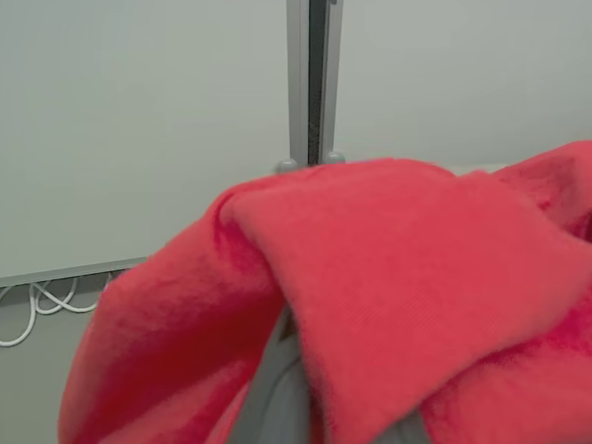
range to pixel (180, 75): 615 mm
depth at pixel (589, 121): 796 mm
pixel (474, 67) depth value: 692 mm
